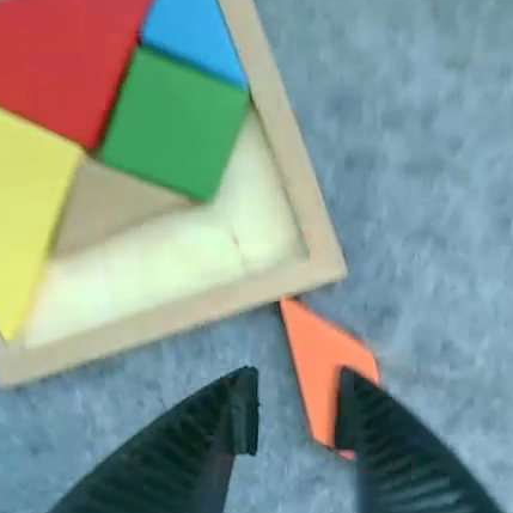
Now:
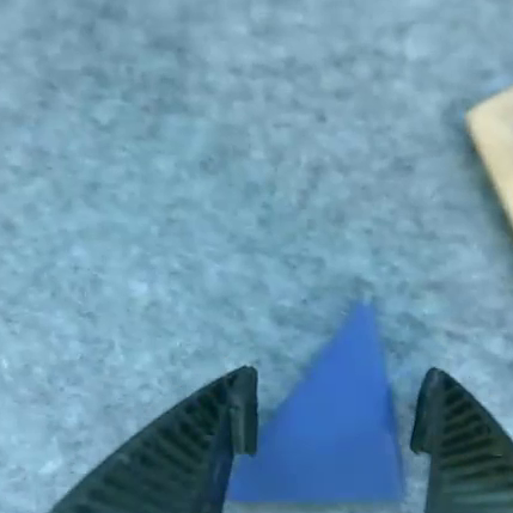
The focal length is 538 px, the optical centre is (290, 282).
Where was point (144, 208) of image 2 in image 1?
out of view
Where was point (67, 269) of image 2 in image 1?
out of view
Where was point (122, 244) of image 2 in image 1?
out of view
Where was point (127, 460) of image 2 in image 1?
on the gripper
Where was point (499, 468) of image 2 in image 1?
on the gripper
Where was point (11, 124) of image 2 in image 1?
out of view
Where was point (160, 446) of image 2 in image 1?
on the gripper
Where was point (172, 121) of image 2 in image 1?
out of view
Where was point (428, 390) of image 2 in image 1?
on the gripper
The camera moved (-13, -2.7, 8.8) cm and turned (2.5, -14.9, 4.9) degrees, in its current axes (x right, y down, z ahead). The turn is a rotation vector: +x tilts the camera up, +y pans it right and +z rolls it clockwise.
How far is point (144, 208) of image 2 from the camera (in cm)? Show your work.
In image 1: out of view, so can't triangulate
Depth by eye: about 13.4 cm
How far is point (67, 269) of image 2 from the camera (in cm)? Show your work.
In image 1: out of view, so can't triangulate
Depth by eye: about 14.3 cm
